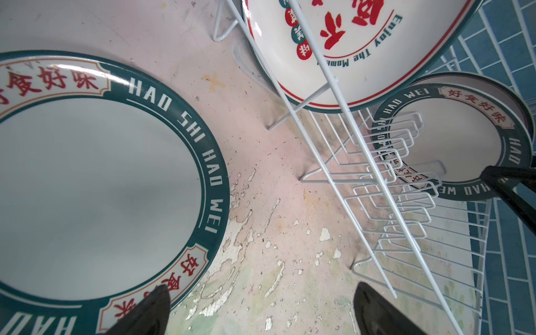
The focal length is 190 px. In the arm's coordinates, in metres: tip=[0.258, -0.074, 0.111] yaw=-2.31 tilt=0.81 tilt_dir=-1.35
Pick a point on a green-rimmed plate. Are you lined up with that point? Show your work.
Green-rimmed plate: at (95, 179)
Spot straight below the gripper: (211, 262)
Offset right in the picture ≈ -0.087 m
Offset up in the picture ≈ 0.064 m
Picture right, in the arm's axes = (cos(yaw), sin(yaw)) = (cos(-2.31), sin(-2.31)) = (-0.674, -0.739)
Picture up, in the arm's axes = (-sin(yaw), cos(yaw)) = (0.739, -0.674)
Move = offset right · picture right + offset up · picture up = -0.087 · (-0.674, -0.739) + 0.064 · (0.739, -0.674) = (0.106, 0.021) m
Goal = tip + move = (0.258, -0.074) + (0.106, 0.021) = (0.364, -0.053) m
Distance to move = √(0.106² + 0.021²) = 0.108 m
Lined up (within 0.02 m)? 0.108 ≥ 0.02, so no
